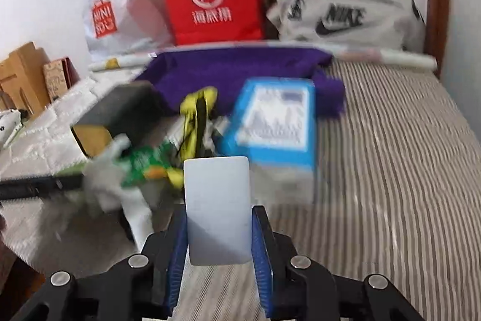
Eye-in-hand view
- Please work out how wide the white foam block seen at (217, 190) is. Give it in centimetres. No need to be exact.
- 3 cm.
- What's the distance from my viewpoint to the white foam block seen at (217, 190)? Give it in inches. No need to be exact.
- 5 in.
